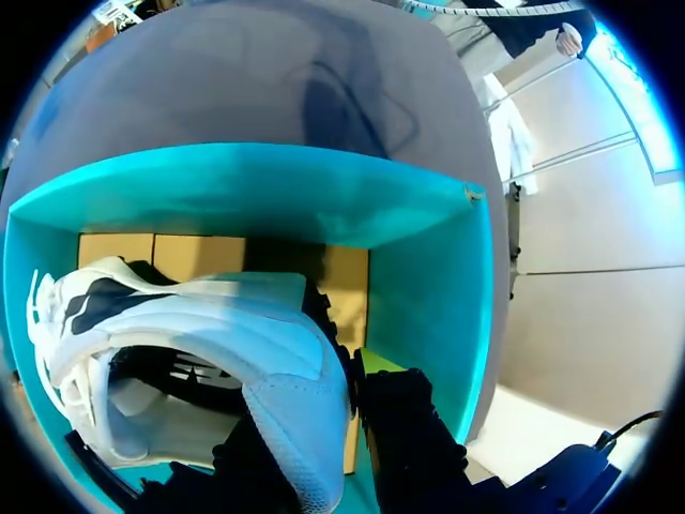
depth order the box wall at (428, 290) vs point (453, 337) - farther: the box wall at (428, 290)
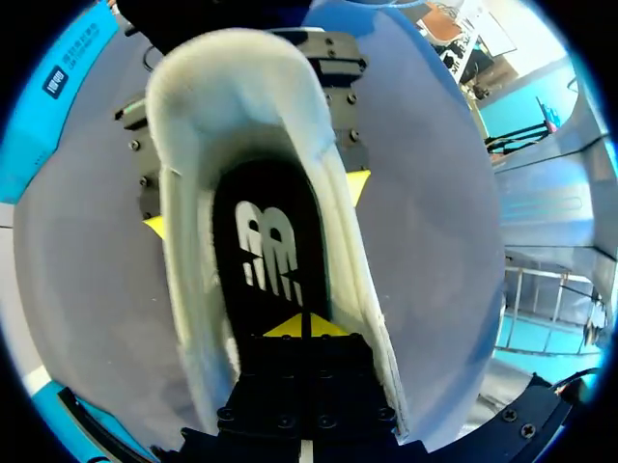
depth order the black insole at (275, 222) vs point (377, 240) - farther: point (377, 240)
